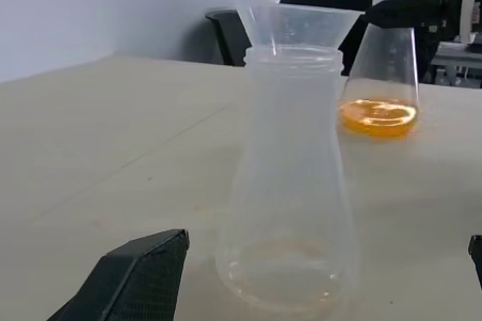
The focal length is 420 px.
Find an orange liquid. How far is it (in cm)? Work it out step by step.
Pixel: (375, 117)
Edge pixels: (378, 99), (378, 137)
Size in pixels = 137 - 99 = 38 px
Actual size ~ 3.9 cm
Depth = focal length * actual size / size in pixels = 420 * 3.9 / 38 = 43.1 cm
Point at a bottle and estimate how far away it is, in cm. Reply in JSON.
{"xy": [380, 63], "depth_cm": 40.8}
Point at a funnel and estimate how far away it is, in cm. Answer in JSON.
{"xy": [320, 21], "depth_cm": 16.2}
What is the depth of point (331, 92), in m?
0.175
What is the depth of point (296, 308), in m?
0.221
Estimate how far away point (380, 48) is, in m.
0.400
